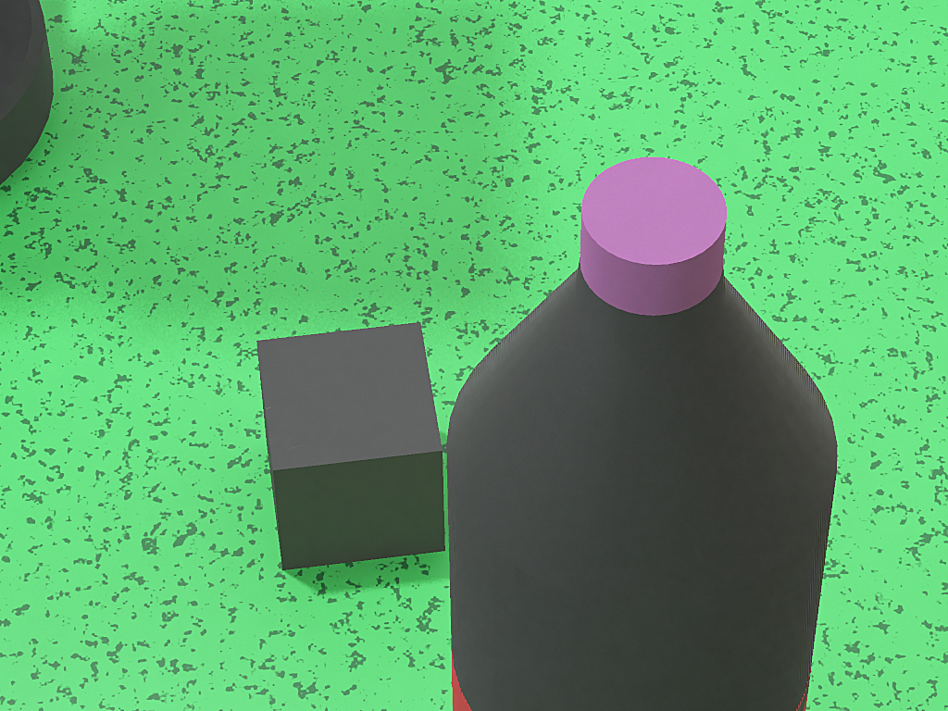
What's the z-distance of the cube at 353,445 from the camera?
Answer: The cube at 353,445 sits 36.9 inches from the camera.
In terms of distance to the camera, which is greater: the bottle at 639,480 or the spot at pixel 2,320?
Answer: Comparing the spot at pixel 2,320 and the bottle at 639,480, the more distant object is the spot at pixel 2,320.
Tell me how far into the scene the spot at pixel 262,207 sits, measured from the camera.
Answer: The image puts the spot at pixel 262,207 at a depth of 42.0 inches.
